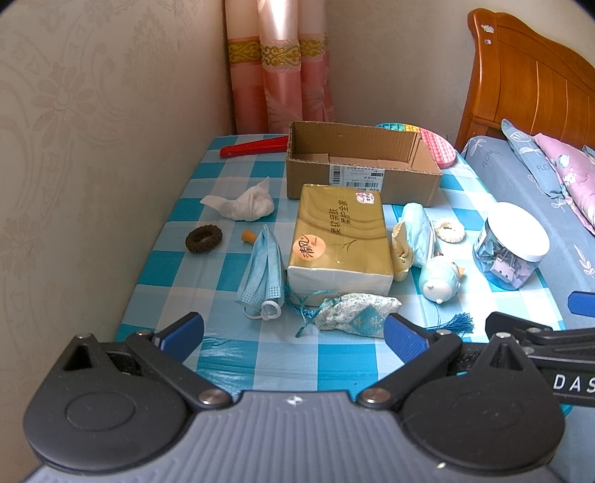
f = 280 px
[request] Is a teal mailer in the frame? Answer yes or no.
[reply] no
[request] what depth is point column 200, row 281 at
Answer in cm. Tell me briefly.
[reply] Point column 200, row 281 is at a depth of 30.0 centimeters.
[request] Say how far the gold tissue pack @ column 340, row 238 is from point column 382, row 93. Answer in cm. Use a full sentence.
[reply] Taking depth into account, the gold tissue pack @ column 340, row 238 and point column 382, row 93 are 109.4 centimeters apart.
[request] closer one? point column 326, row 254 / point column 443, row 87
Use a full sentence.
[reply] Between point column 326, row 254 and point column 443, row 87, the one closer to the camera is point column 326, row 254.
